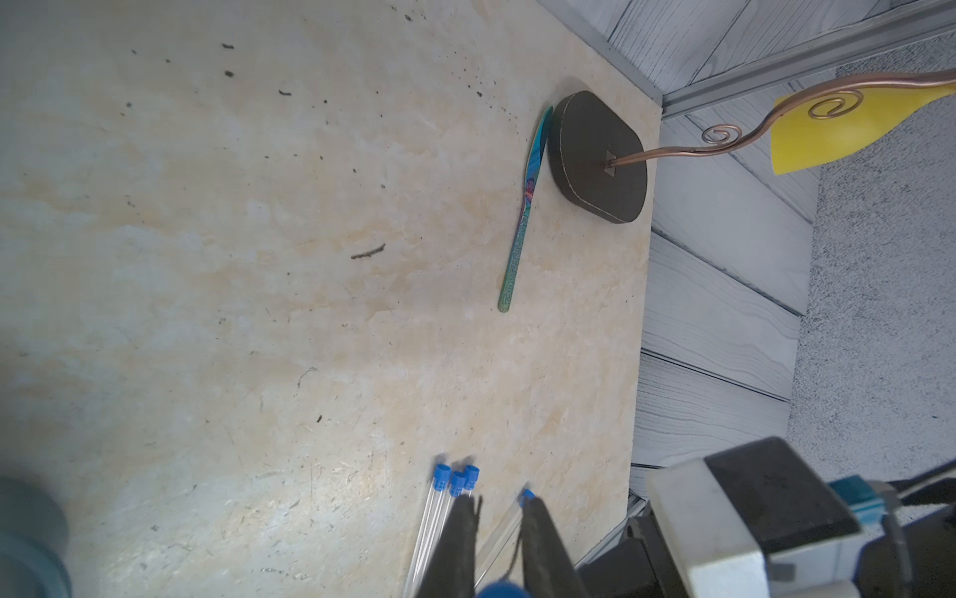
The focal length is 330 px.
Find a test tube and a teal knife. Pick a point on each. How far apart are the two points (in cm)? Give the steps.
Test tube: pixel (496, 542), depth: about 40.3 cm
Teal knife: pixel (536, 154), depth: about 37.1 cm
Difference in the image plane: about 42.5 cm
Depth difference = 40.3 - 37.1 = 3.2 cm
Distance = sqrt(difference in the image plane^2 + depth difference^2) = sqrt(42.5^2 + 3.2^2) = 42.6 cm
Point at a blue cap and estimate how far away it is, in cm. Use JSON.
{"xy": [443, 472], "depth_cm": 32.5}
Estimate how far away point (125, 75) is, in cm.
16.9
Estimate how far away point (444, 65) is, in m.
0.287
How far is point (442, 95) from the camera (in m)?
0.289
